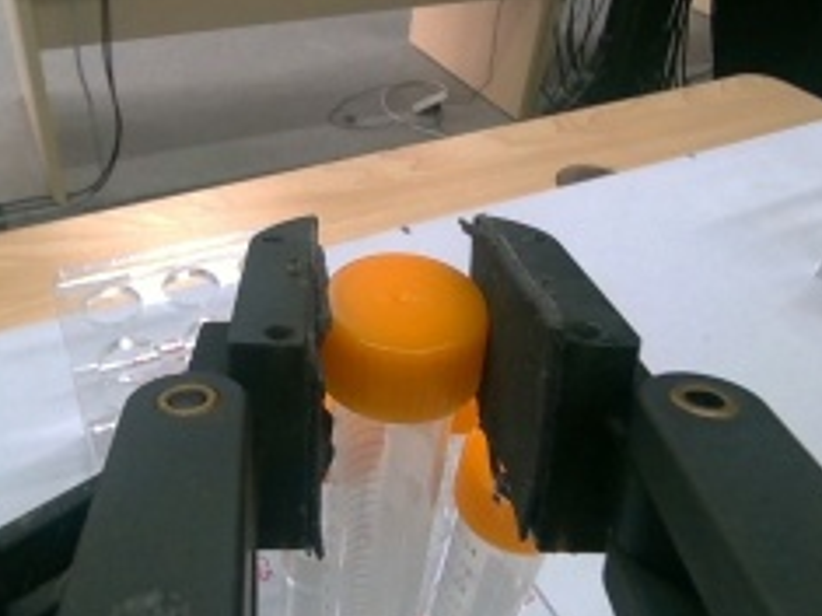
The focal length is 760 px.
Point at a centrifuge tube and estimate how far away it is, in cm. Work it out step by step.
Position in the image: (491, 565)
Edge pixels: (447, 558), (536, 577)
Size in the image = √((536 − 447)² + (577 − 558)²) = 91 px
Actual size ≈ 1.4 cm
Distance from the camera = focal length × actual size ÷ size in the image = 760 × 1.4 ÷ 91 = 11.7 cm
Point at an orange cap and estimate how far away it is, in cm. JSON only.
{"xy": [407, 334], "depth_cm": 9.7}
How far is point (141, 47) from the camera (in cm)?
224.0
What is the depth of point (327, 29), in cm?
239.2
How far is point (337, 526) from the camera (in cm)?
10.8
